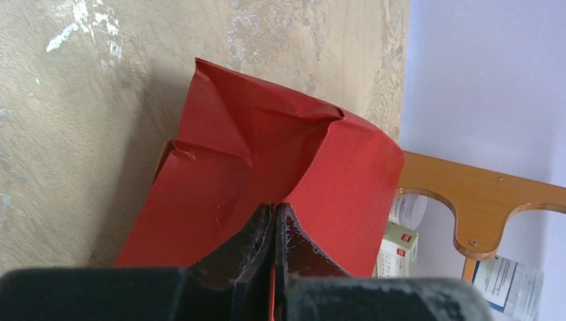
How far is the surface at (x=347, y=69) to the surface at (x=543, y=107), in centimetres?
Around 27.6 cm, point to point.

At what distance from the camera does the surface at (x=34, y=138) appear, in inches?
About 6.1 in from the camera.

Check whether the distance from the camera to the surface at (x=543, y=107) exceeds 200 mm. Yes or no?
Yes

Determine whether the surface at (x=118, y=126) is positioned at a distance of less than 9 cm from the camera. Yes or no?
No

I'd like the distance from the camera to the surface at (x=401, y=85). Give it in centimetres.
It's about 49.0 cm away.

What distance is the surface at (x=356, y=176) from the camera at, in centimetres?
It's about 20.9 cm away.

